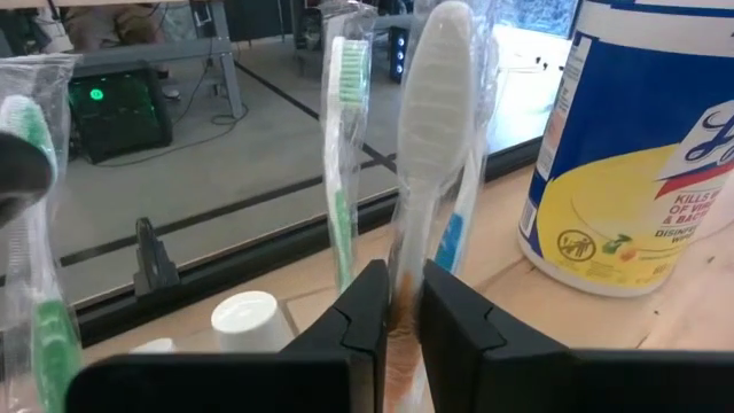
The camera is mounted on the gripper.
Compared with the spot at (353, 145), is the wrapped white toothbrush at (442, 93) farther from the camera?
nope
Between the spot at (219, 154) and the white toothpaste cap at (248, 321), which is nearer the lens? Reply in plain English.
Comparing the white toothpaste cap at (248, 321) with the spot at (219, 154), the nearer to the camera is the white toothpaste cap at (248, 321).
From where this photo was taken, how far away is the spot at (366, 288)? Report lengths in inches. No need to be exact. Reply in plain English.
The camera is separated from the spot at (366, 288) by 3 inches.
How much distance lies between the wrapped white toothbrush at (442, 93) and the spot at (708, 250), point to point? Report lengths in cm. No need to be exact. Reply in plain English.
The wrapped white toothbrush at (442, 93) and the spot at (708, 250) are 35 centimetres apart.
